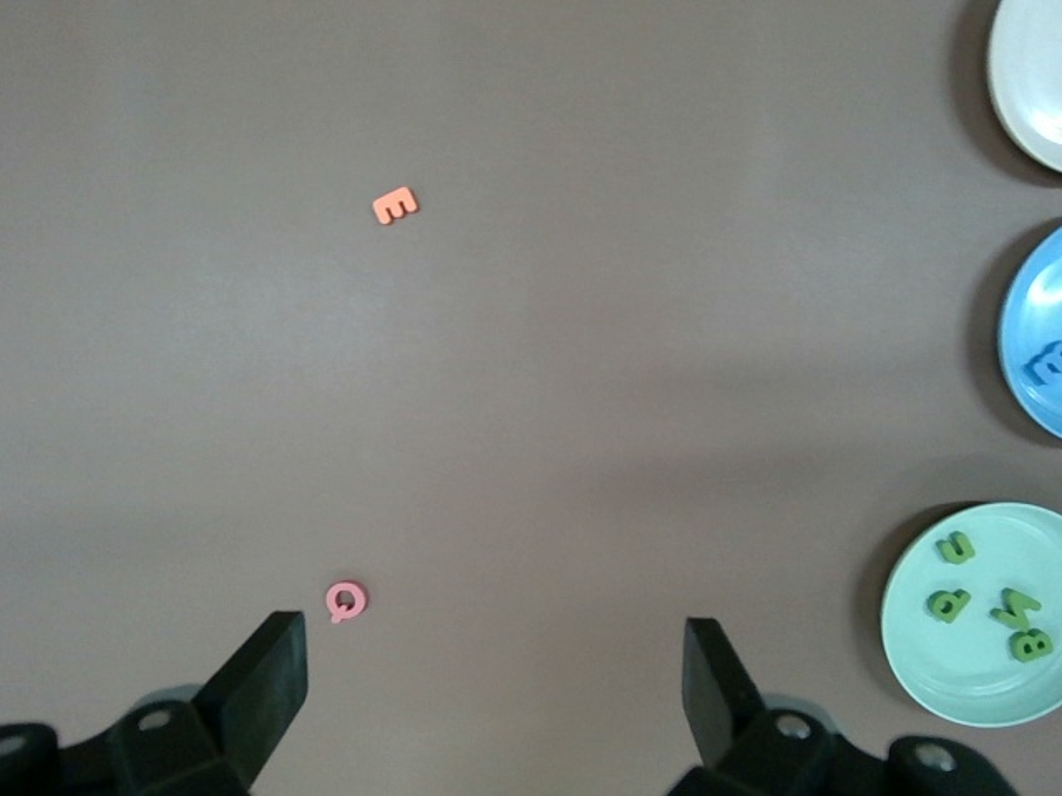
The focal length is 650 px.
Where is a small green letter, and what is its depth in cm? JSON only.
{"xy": [946, 604], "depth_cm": 55.7}
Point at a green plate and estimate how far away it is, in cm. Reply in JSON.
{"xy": [956, 655], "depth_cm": 56.5}
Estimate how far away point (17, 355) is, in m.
0.532
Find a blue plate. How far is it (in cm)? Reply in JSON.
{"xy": [1031, 322], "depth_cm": 53.4}
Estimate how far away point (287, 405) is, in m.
0.539
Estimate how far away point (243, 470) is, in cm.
54.5
